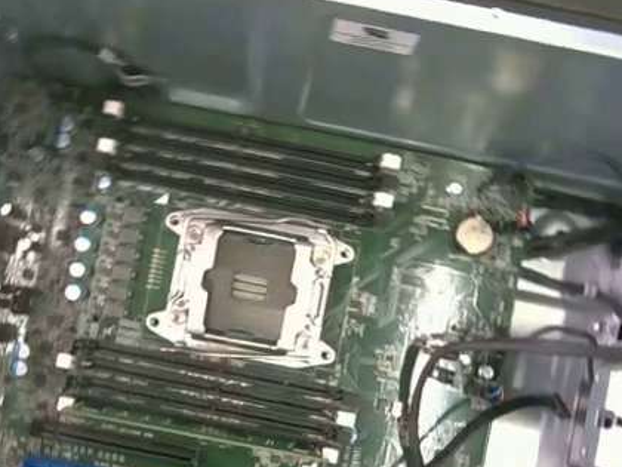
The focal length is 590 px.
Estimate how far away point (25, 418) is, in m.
0.315
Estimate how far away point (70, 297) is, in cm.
30.9
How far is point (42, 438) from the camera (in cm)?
31.2
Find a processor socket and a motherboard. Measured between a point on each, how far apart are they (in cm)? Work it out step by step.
Processor socket: at (249, 288), depth ≈ 31.4 cm
Motherboard: at (200, 291), depth ≈ 31.0 cm
Gap across the image ≈ 2.6 cm
Depth gap = 31.4 - 31.0 = 0.4 cm
Straight-line distance = sqrt(gap across the image^2 + depth gap^2) = sqrt(2.6^2 + 0.4^2) = 2.6 cm
